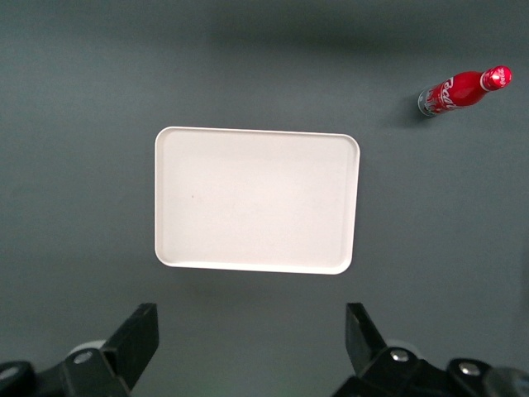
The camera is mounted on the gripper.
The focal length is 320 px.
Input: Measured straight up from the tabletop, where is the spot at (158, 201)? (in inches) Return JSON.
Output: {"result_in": 0.0}
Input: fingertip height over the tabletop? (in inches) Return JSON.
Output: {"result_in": 17.9}
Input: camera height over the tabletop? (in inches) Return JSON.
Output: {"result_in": 23.7}
